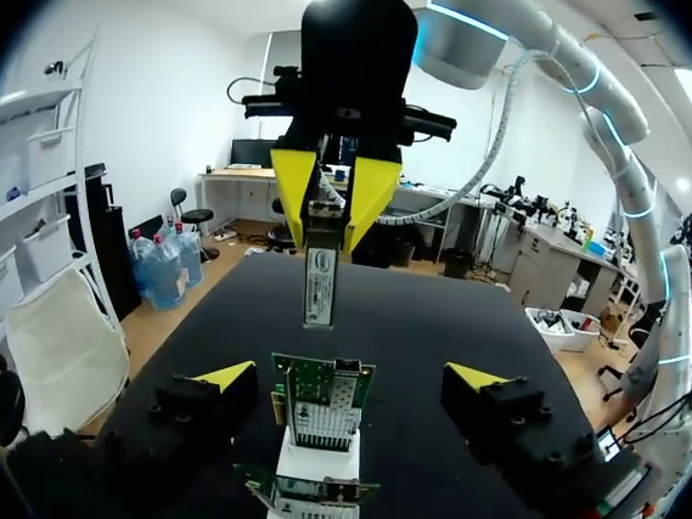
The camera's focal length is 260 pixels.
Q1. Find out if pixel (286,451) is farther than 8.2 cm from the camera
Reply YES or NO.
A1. YES

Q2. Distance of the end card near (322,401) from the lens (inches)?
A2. Approximately 6.3 in

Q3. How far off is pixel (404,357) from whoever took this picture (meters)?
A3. Approximately 0.353 m

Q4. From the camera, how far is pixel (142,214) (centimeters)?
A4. Approximately 167.3 cm

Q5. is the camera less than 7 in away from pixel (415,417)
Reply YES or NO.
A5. NO

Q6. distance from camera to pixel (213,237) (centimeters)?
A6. Approximately 263.2 cm

